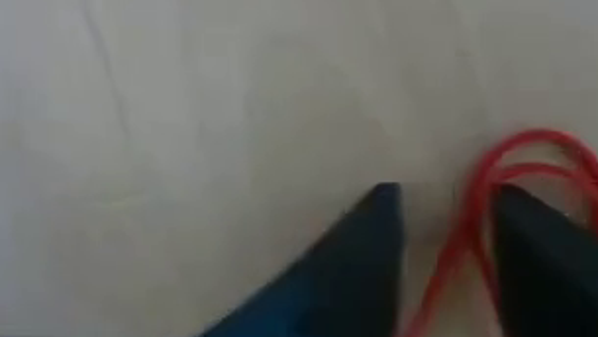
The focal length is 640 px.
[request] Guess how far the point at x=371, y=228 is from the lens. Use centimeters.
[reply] 8.7 cm
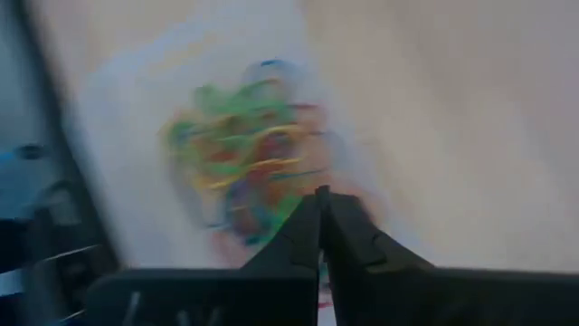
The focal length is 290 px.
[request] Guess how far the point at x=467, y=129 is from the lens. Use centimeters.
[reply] 21.6 cm
